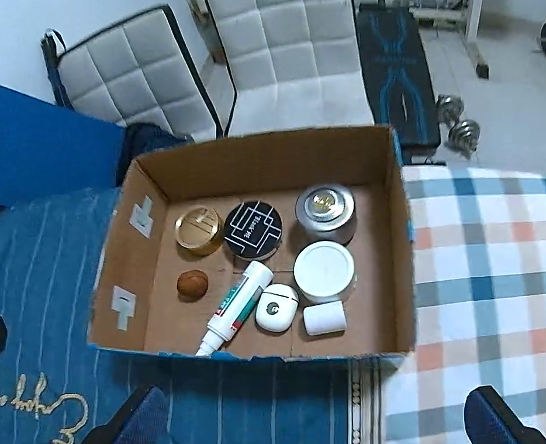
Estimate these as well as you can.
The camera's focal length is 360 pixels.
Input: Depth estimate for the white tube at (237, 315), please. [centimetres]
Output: 43.3 cm
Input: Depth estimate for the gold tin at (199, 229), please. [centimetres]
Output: 50.6 cm
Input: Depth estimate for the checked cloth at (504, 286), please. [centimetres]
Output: 38.8 cm
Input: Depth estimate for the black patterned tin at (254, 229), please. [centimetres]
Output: 49.0 cm
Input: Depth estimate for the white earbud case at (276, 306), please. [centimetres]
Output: 43.2 cm
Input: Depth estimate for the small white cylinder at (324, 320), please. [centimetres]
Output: 40.7 cm
